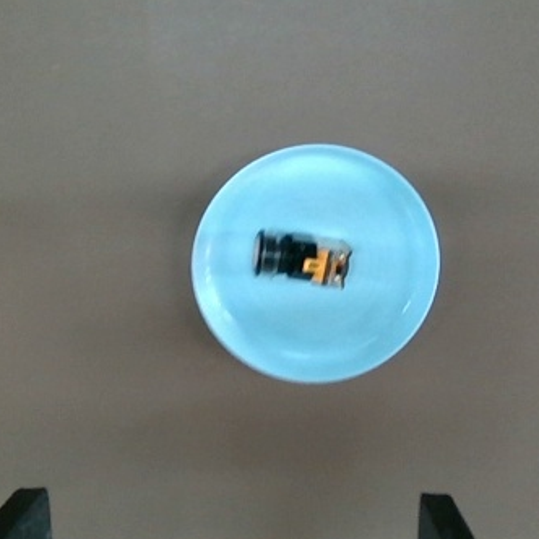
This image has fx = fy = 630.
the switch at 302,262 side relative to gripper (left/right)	Right.
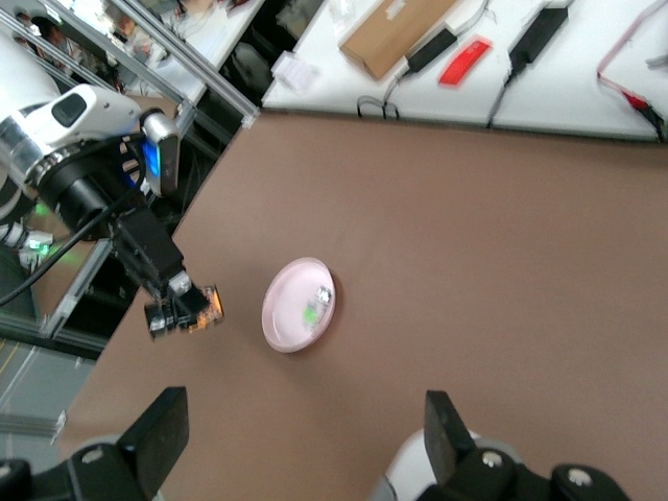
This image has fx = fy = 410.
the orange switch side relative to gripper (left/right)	Left.
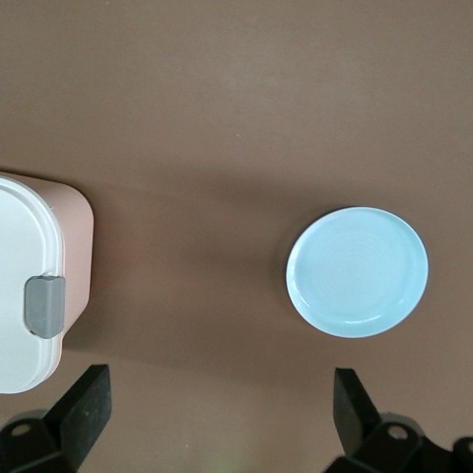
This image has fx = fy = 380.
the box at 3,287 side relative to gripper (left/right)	Left.
